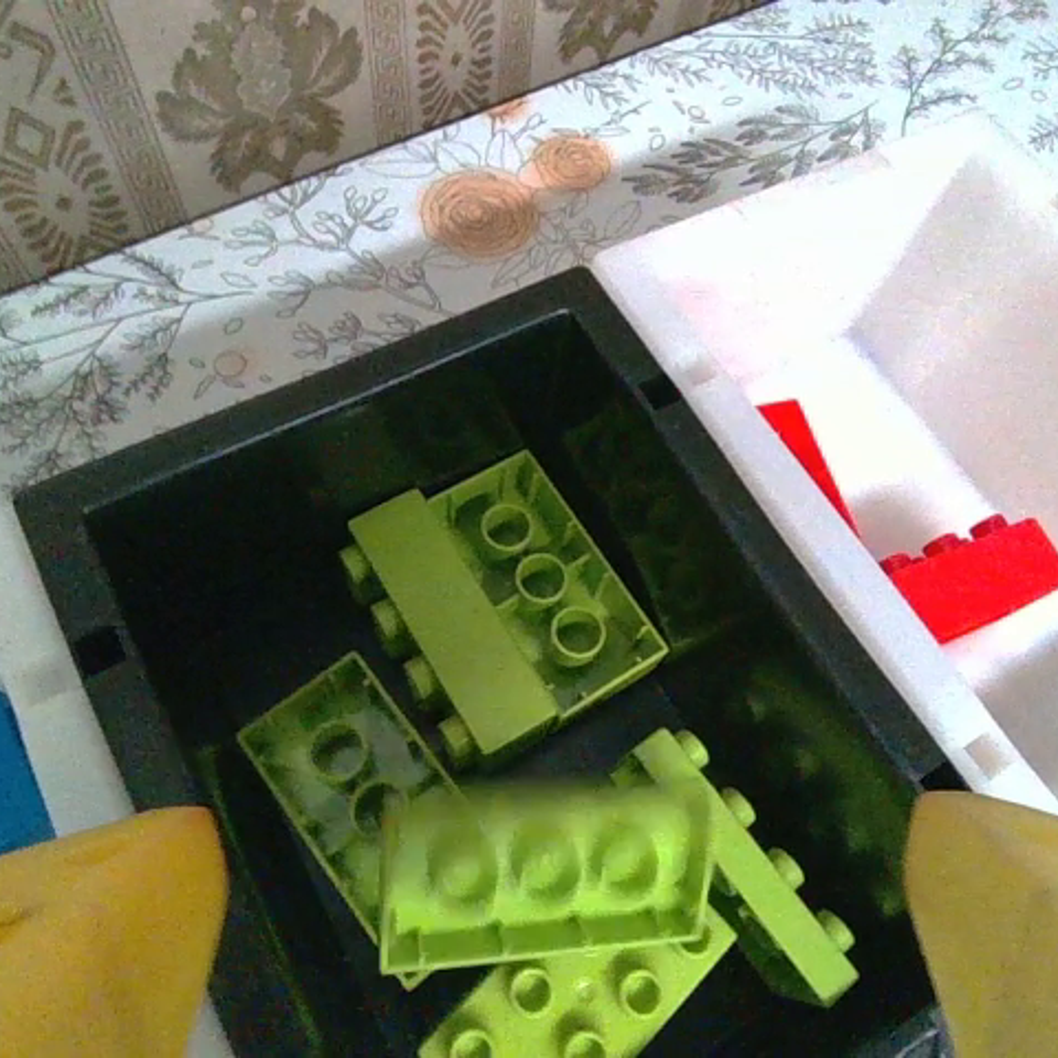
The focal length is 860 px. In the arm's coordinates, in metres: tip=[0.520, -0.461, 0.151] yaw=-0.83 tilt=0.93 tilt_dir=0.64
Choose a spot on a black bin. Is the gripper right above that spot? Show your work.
Black bin: pixel (300, 408)
Going straight down, the gripper lands at: (508, 901)
Gap right in the picture ≈ -0.043 m
Gap up in the picture ≈ 0.083 m
Picture right, in the arm's axes = (cos(yaw), sin(yaw)) = (cos(-0.83), sin(-0.83)) = (0.675, -0.738)
Picture up, in the arm's axes = (-sin(yaw), cos(yaw)) = (0.738, 0.675)
Move = gap right · picture right + gap up · picture up = -0.043 · (0.675, -0.738) + 0.083 · (0.738, 0.675) = (0.032, 0.088) m
New position = tip + move = (0.520, -0.461) + (0.032, 0.088) = (0.552, -0.373) m
Length of the move = √(0.032² + 0.088²) = 0.094 m
Lined up (within 0.02 m)? 0.094 ≥ 0.02, so no
